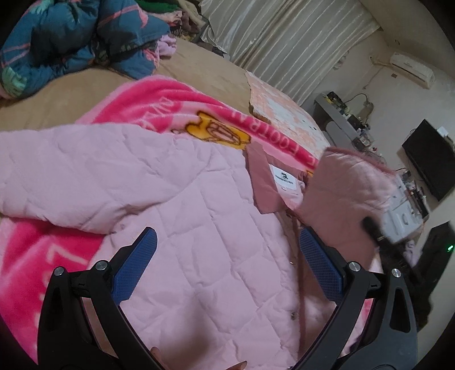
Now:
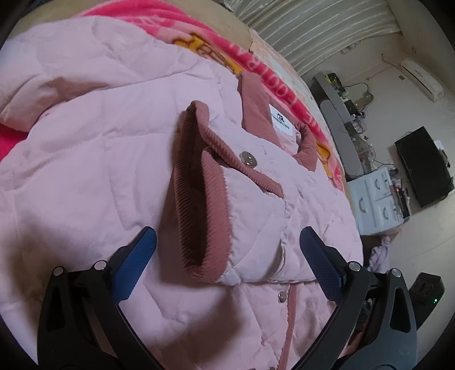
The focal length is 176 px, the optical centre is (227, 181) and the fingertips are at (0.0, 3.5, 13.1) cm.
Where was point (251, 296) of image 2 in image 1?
[270, 316]
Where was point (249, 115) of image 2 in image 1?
[258, 190]
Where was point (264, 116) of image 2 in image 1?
[269, 186]
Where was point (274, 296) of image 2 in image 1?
[288, 315]
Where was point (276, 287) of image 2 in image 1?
[289, 309]
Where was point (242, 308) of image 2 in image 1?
[263, 324]
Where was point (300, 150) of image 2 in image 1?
[304, 200]
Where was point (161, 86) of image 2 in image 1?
[193, 192]
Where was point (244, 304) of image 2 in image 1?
[265, 321]
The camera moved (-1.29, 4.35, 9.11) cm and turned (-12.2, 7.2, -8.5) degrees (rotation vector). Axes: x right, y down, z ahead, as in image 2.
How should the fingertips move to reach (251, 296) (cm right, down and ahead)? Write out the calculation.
In image 1: (270, 316)
Lens distortion: too large to triangulate
Estimated depth ≈ 12.8 cm
Right of the camera ≈ 2.1 cm
Down from the camera ≈ 10.1 cm
From the fingertips = (right, down, depth) - fingertips = (2.1, 10.1, 12.8) - (0.0, 3.5, 13.1) = (2.1, 6.6, -0.3) cm
Would the fingertips close on that exact spot? no
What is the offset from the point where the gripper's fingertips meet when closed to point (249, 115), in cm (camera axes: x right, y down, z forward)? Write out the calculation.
In image 1: (258, 190)
Lens distortion: too large to triangulate
Estimated depth ≈ 22.9 cm
Right of the camera ≈ 3.1 cm
Down from the camera ≈ -9.0 cm
From the fingertips = (right, down, depth) - fingertips = (3.1, -9.0, 22.9) - (0.0, 3.5, 13.1) = (3.1, -12.5, 9.8) cm
Would the fingertips close on that exact spot? no
